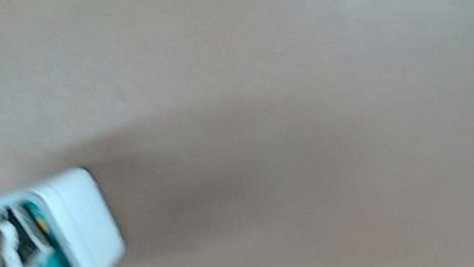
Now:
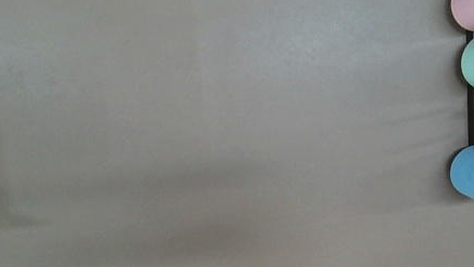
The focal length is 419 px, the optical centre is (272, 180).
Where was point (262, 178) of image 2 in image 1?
[445, 149]
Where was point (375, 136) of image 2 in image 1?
out of view
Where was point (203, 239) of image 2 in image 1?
[384, 230]
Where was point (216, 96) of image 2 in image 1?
[376, 65]
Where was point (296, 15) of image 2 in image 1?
out of view
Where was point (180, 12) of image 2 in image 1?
out of view
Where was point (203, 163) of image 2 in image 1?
[372, 146]
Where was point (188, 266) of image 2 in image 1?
[371, 261]
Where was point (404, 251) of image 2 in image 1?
out of view
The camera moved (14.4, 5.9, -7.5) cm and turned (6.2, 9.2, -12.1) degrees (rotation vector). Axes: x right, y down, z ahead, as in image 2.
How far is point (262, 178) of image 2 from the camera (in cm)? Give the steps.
Same point in image 1: (445, 149)
Lens distortion: small
Corrected for the turn = (445, 149) rotated by (-6.2, -9.2, 12.1) degrees = (369, 223)
Parallax in x = 369 - 262 = 107 px
Pixels from centre = 369 - 272 = 97 px
Depth = (focal length * move right - pixels from centre * move ahead) / parallax = (419 * 14.4 - 97 * (-7.5)) / 107 = (6033.6 - (-727.5)) / 107 = 6761.1 / 107 = 63.2 cm
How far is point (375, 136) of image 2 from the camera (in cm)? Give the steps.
Same point in image 1: out of view, so can't triangulate
Estimated depth ~ 62.0 cm
